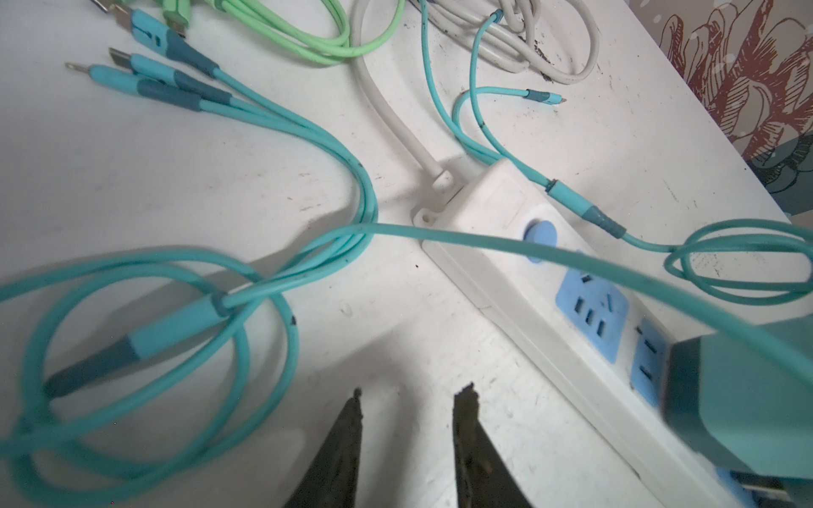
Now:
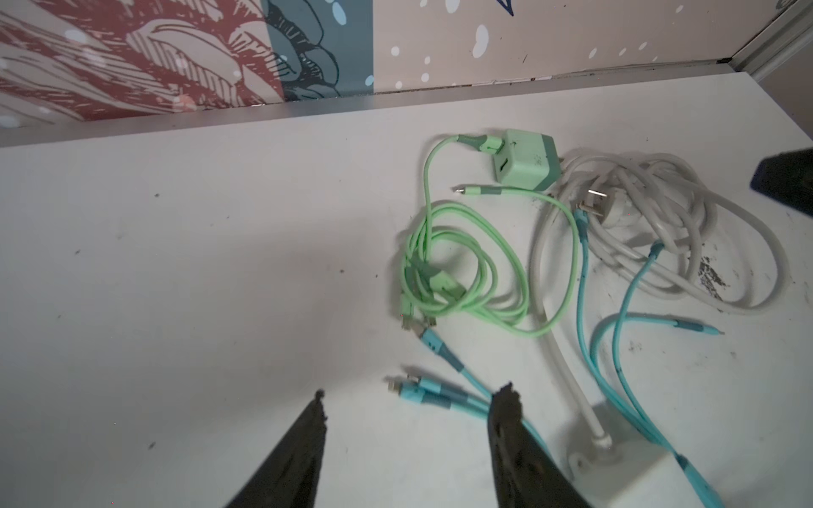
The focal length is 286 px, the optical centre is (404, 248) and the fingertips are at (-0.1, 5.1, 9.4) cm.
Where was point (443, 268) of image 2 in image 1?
out of view
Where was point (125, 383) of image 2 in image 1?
out of view
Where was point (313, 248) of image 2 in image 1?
out of view
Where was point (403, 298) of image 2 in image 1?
out of view
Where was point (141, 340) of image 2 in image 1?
out of view
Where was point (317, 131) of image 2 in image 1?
out of view
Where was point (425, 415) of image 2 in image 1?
[152, 116]
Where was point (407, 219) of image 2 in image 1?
out of view
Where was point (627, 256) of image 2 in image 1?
[471, 21]
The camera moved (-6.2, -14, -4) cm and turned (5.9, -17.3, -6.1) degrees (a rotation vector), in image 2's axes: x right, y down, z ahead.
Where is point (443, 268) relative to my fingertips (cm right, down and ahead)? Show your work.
Match in image 1: out of view, so can't triangulate
Depth ≈ 21.1 cm
Right of the camera = (x - centre x) × depth / focal length = (443 - 404) × 21.1 / 286 = 2.9 cm
Down from the camera = (y - centre y) × depth / focal length = (268 - 248) × 21.1 / 286 = 1.5 cm
From the fingertips = (right, down, depth) - fingertips = (2.9, 1.5, 21.1) - (-0.1, 5.1, 9.4) = (3.0, -3.6, 11.7) cm
If I closed now, would that point be between the fingertips? no
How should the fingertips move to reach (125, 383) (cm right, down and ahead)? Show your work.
Match in image 1: out of view, so can't triangulate
Depth ≈ 15.6 cm
Right of the camera ≈ -15.3 cm
Down from the camera ≈ 7.0 cm
From the fingertips = (right, down, depth) - fingertips = (-15.3, 7.0, 15.6) - (-0.1, 5.1, 9.4) = (-15.2, 1.9, 6.2) cm
If I closed now, would that point be between the fingertips? no
